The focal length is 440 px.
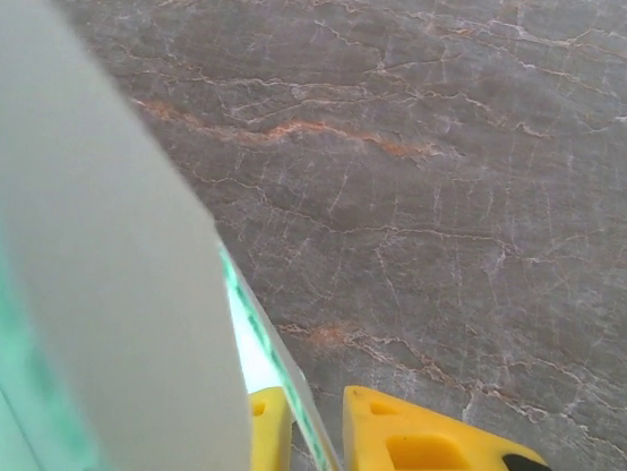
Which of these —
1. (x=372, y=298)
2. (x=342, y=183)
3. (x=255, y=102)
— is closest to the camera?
(x=372, y=298)

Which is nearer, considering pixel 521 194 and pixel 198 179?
pixel 521 194

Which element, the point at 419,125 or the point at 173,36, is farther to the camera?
the point at 173,36

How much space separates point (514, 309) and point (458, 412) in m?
0.048

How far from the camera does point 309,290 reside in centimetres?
19.8

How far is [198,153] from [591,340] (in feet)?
0.669

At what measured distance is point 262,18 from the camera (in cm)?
27.9

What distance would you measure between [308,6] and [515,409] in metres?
0.251

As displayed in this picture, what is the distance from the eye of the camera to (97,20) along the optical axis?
0.300 metres

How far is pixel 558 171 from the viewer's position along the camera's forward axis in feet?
0.676

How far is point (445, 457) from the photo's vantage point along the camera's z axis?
2.79 inches

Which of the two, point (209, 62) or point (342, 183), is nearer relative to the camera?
point (342, 183)

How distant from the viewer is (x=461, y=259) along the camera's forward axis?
0.638ft

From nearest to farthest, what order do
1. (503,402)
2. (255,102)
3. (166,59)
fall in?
(503,402), (255,102), (166,59)

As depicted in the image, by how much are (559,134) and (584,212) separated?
44 millimetres

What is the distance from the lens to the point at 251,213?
0.219m

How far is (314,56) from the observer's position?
259 mm

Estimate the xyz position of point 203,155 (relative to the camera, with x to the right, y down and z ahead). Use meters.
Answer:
(-0.059, -0.043, 0.239)

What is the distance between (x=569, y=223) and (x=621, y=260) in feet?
0.083

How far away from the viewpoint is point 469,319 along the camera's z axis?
7.20 inches

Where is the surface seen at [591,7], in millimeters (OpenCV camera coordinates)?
(156, -128, 246)

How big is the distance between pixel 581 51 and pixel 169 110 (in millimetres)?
229

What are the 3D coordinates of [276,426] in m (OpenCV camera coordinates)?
(-0.006, 0.032, 0.074)
